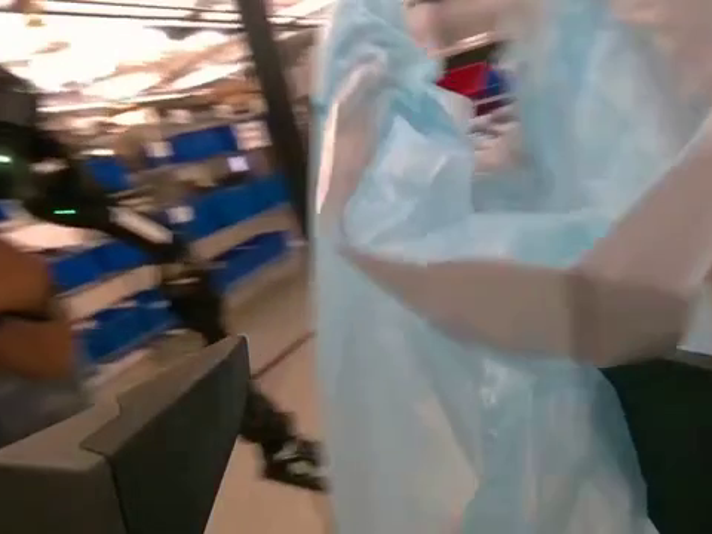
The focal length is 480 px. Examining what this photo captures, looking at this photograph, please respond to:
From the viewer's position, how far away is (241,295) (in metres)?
3.995

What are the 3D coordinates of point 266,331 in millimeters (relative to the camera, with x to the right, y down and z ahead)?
(-700, 504, 3738)

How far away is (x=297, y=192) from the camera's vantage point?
0.608 metres

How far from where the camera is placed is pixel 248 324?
3977 millimetres

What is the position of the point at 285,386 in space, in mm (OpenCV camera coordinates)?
(-427, 724, 2898)

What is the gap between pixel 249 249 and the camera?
13.290ft

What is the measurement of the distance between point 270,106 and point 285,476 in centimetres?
65.1

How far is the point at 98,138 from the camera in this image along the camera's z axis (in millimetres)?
3311

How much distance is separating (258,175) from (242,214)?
1.217 feet

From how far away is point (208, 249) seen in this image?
3798mm

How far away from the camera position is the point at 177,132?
360.9 centimetres

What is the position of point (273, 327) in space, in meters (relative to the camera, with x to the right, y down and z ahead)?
(-0.652, 0.477, 3.799)

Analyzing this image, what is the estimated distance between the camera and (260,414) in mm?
835

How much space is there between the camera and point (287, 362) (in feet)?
10.448
